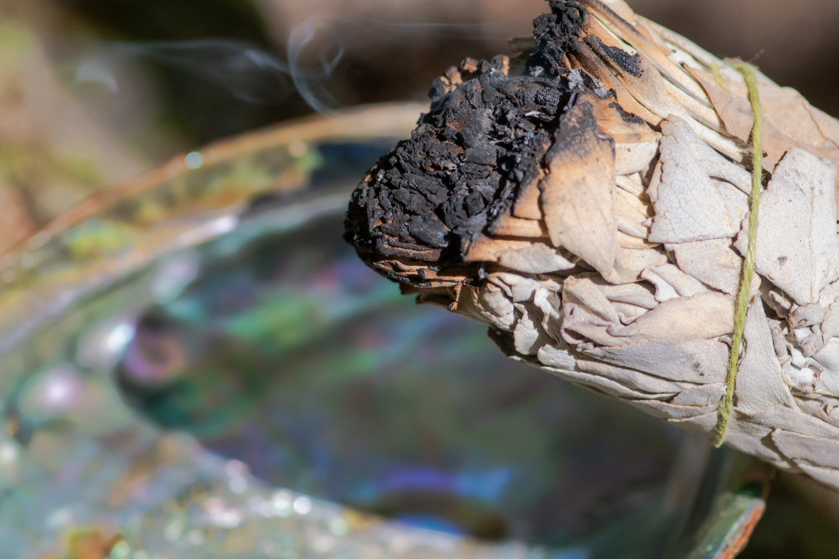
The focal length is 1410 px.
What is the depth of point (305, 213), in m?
0.194
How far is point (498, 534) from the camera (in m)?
0.200
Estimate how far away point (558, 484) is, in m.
0.202
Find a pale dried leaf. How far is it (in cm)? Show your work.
Location: (581, 190)
Endpoints: (576, 104), (595, 270)
Size in the image = √((595 - 576)² + (270 - 104)²) = 167 px
True size ≈ 1.6 cm
Distance from the camera = focal length · true size / size in the image = 1410 · 1.6 / 167 = 13.5 cm
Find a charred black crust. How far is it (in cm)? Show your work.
Location: (467, 152)
Endpoints: (370, 261), (584, 10)
Size in the image = √((584 - 370)² + (261 - 10)²) = 330 px
True size ≈ 3.2 cm
Distance from the camera = focal length · true size / size in the image = 1410 · 3.2 / 330 = 13.7 cm
